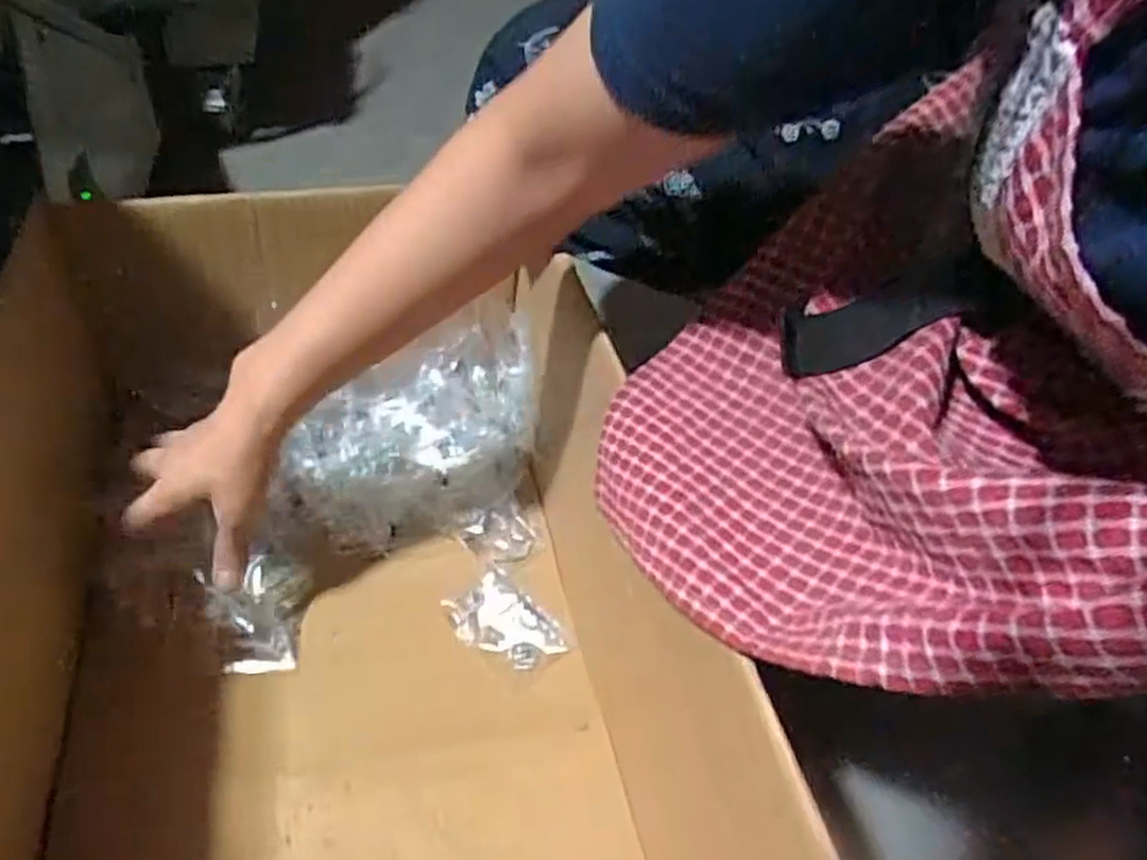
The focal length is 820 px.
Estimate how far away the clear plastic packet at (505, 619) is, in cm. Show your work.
Opposite edges: (479, 577), (563, 656)
Actual size ≈ 8.5 cm
Size in the image = √((563 - 479)² + (656 - 577)²) = 115 px
Depth = focal length · actual size / size in the image = 820 · 8.5 / 115 = 60.6 cm
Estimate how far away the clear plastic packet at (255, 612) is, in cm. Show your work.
Opposite edges: (256, 550), (255, 675)
Actual size ≈ 9.2 cm
Size in the image = √((256 - 255)² + (675 - 550)²) = 125 px
Depth = focal length · actual size / size in the image = 820 · 9.2 / 125 = 60.4 cm
